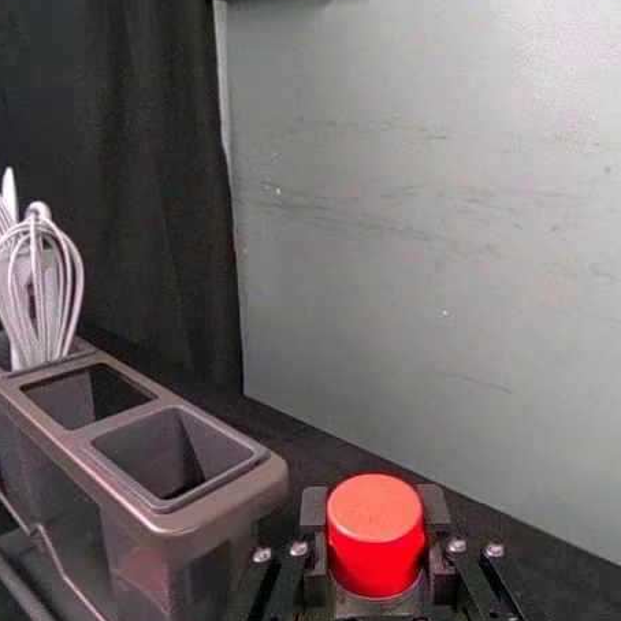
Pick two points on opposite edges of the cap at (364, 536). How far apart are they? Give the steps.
Actual span ≈ 2.5 cm
Edge pixels: (328, 536), (424, 536)
Span in the image = 424 - 328 = 96 px
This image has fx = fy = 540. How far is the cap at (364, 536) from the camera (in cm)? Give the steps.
Depth = focal length × actual span / span in the image = 540 × 2.5 / 96 = 14.1 cm
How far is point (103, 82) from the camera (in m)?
0.823
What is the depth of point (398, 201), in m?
0.762
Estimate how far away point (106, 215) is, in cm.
89.2
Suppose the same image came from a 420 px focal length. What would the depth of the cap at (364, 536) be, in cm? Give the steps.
Depth = focal length × actual span / span in the image = 420 × 2.5 / 96 = 10.9 cm
